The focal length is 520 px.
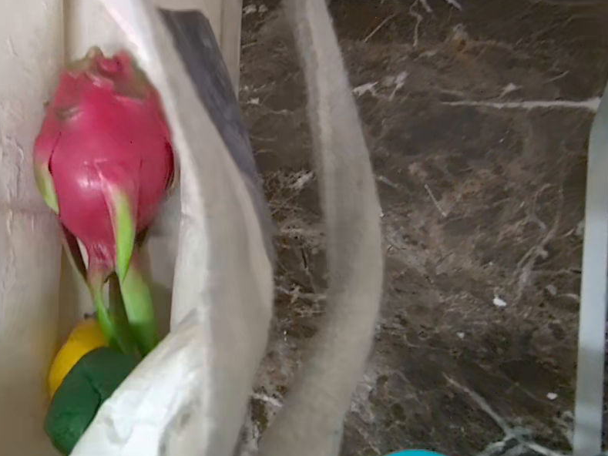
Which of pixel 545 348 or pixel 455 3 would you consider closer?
pixel 545 348

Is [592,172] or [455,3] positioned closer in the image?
[592,172]

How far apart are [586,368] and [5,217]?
34.4 cm

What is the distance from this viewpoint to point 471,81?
44.3 centimetres

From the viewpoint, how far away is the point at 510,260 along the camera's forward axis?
387 millimetres

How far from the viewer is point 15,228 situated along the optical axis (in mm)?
253

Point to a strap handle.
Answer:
[327, 199]

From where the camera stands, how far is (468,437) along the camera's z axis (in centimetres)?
35.1

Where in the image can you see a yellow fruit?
(75,347)

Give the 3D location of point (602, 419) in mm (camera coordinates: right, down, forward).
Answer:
(160, 100, 346)

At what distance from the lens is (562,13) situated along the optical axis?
0.45m

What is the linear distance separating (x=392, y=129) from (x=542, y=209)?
0.12 meters

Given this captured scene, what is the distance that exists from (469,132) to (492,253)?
91mm

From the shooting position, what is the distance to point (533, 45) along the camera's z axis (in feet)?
1.46

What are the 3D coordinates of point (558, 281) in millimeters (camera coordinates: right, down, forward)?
(152, 30, 377)

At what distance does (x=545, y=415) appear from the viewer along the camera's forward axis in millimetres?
350

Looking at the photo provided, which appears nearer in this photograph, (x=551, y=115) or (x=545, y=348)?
(x=545, y=348)

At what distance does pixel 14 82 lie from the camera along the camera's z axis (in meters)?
0.25

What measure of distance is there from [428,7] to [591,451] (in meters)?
0.33

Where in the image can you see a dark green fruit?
(78, 399)
